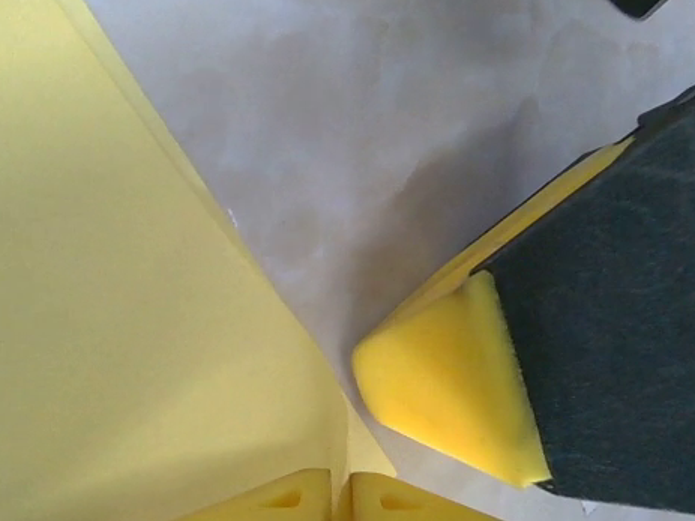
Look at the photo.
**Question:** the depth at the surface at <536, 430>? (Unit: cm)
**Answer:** 8.6 centimetres

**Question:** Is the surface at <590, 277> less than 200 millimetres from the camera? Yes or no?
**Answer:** yes

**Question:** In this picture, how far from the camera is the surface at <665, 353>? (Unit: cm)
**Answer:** 8.0 centimetres

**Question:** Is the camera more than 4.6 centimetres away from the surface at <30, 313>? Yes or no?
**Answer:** yes

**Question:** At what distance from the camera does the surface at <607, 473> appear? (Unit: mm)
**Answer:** 84 millimetres

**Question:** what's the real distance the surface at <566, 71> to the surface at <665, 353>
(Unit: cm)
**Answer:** 11.0 centimetres

